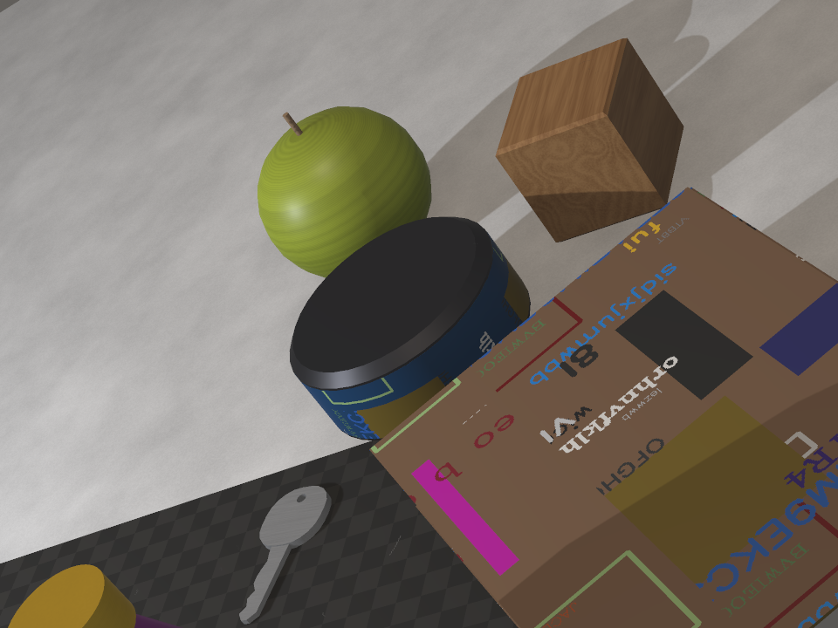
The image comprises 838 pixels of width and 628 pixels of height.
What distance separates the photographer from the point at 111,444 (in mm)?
903

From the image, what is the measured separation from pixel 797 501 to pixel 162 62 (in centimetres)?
64.4

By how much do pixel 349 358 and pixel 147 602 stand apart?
117 millimetres

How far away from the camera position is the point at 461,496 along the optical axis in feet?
2.257

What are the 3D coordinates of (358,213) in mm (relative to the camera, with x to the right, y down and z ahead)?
(-23, -38, 846)

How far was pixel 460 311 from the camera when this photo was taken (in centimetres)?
76.3

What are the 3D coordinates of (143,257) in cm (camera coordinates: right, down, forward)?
(-12.4, -2.5, 101.3)

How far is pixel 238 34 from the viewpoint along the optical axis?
1.142 meters

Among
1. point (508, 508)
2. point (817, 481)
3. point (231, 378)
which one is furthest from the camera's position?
point (231, 378)

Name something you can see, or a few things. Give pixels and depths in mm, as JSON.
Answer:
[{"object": "key", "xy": [284, 536], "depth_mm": 777}]

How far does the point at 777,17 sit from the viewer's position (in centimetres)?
85.6

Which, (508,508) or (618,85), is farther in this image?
(618,85)

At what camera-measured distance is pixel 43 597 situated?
55.3cm

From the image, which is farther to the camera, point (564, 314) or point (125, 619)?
point (564, 314)

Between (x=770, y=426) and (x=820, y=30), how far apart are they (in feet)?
0.818

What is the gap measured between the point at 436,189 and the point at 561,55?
0.267 feet

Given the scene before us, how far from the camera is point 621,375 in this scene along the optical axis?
0.688 m

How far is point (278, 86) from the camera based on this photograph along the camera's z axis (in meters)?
1.068
